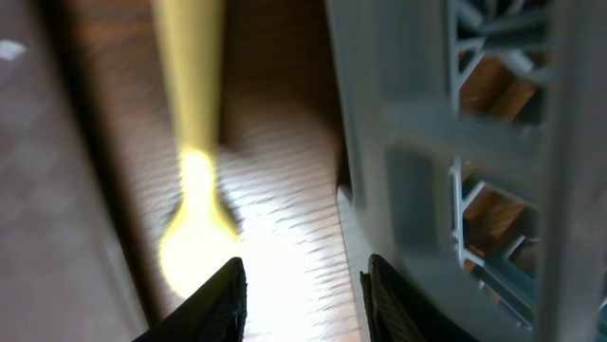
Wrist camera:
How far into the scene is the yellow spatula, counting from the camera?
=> 139 mm
